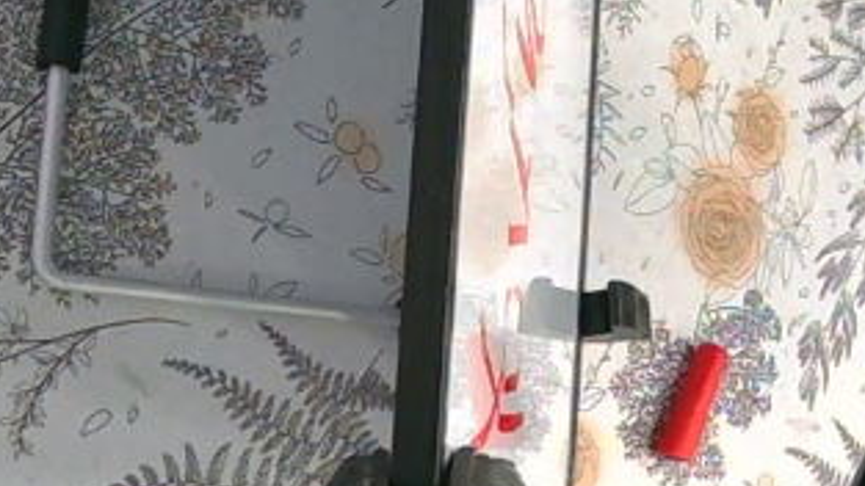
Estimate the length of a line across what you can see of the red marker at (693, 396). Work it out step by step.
Physical size ≈ 4.0 cm
Endpoints: (672, 456), (712, 344)
Size in the image = sqrt((712 - 672)^2 + (456 - 344)^2) = 119 px
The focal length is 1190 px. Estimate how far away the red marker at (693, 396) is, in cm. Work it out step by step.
Distance = focal length * physical size / size in the image = 1190 * 4.0 / 119 = 40.0 cm
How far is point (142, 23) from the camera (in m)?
0.299
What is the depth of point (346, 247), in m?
0.328
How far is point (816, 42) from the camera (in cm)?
44.5
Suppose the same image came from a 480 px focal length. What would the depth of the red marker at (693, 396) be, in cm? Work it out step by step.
Distance = focal length * physical size / size in the image = 480 * 4.0 / 119 = 16.1 cm
